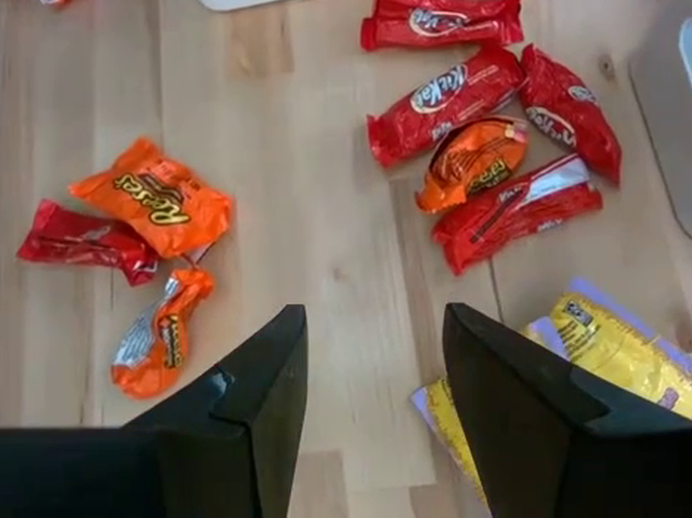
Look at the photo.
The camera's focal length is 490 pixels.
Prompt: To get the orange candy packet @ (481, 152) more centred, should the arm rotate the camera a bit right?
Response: Yes

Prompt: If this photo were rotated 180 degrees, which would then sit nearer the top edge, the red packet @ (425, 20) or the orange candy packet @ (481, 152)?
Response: The orange candy packet

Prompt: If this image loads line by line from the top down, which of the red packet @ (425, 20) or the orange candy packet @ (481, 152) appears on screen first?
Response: The red packet

